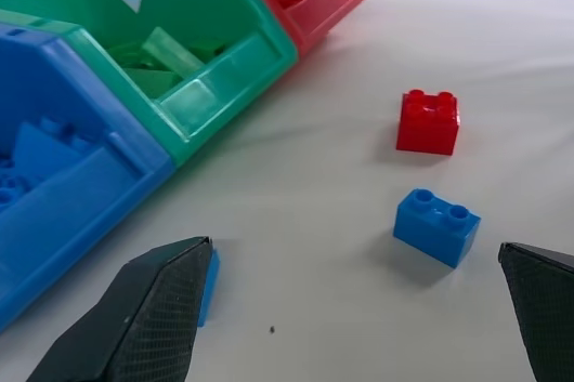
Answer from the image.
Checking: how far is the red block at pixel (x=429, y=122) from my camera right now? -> ~23.5 centimeters
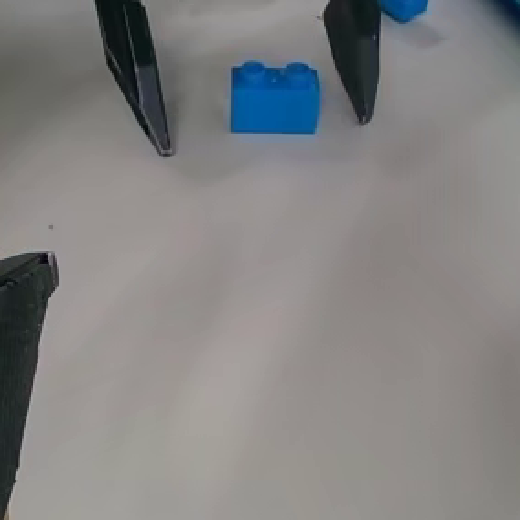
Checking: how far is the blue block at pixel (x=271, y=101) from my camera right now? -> ~25.6 centimeters
